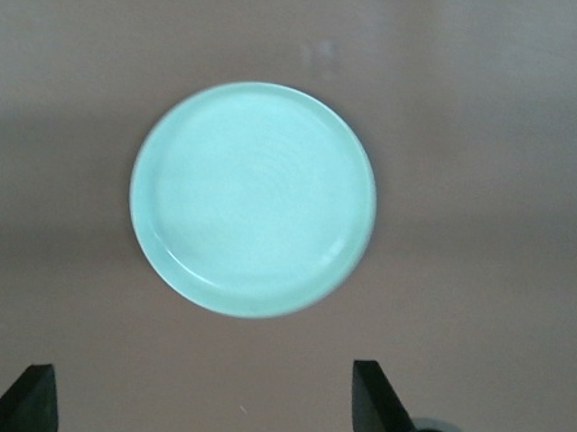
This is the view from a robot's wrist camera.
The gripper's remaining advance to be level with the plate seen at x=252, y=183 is 0.236 m.
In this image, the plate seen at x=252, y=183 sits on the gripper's right.
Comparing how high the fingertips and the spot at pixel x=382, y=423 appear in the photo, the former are higher.
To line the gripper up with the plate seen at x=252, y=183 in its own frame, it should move 0.021 m right and 0.042 m up.
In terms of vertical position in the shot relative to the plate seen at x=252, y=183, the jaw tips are further down.
